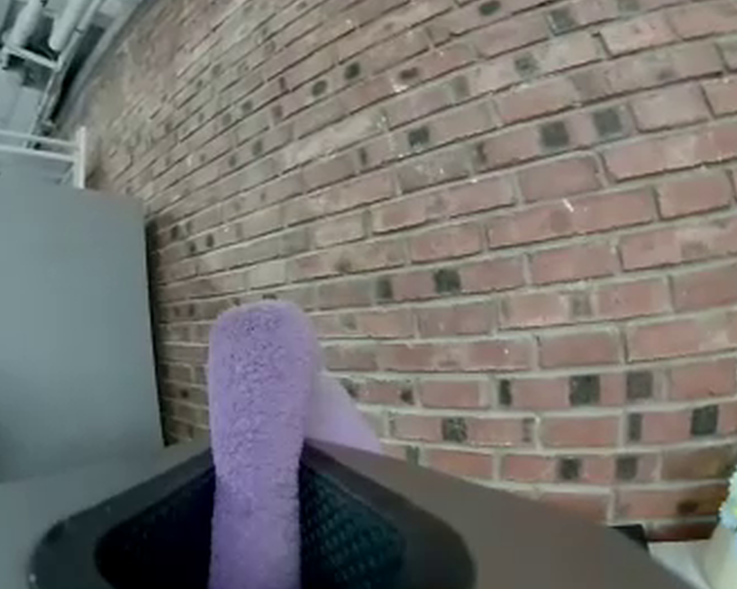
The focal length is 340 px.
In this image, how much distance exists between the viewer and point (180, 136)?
2.658ft

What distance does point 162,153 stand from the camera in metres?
0.854

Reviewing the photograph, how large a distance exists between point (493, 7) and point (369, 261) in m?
0.478

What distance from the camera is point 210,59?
29.20 inches

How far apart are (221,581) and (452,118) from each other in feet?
1.958

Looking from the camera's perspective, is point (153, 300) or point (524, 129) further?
point (153, 300)

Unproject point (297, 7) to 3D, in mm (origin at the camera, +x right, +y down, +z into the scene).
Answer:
(-119, -650, 615)

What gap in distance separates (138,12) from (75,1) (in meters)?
0.277

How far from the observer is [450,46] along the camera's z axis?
1.646 ft

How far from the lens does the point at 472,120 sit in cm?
50.5

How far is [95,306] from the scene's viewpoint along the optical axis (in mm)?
657

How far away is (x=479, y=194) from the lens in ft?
1.681

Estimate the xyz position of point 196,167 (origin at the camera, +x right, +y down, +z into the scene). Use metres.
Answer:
(-0.443, -0.343, 0.782)

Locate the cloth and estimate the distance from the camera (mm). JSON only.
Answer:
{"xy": [250, 518], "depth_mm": 82}

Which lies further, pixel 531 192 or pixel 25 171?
pixel 25 171

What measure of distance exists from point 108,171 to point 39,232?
2.249ft

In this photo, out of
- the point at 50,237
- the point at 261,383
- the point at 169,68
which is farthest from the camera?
the point at 169,68

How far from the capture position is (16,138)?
78.4 cm
